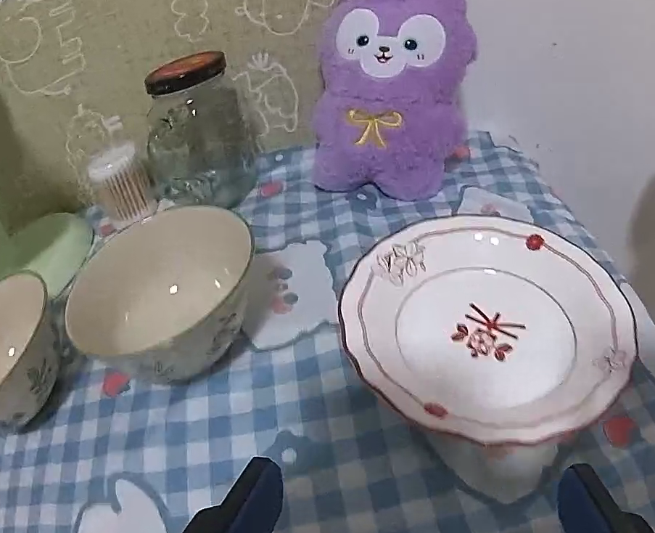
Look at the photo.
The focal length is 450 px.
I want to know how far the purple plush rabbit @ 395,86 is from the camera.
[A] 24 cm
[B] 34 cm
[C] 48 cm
B
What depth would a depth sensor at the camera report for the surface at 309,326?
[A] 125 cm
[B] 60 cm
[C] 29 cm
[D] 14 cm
C
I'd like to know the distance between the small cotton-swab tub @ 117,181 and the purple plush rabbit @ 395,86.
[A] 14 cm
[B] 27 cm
B
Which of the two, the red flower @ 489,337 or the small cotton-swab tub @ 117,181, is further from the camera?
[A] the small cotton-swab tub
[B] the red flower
A
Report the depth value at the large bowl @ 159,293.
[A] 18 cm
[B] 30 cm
B
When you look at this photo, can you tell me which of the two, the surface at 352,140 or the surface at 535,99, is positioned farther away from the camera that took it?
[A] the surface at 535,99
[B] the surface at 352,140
A
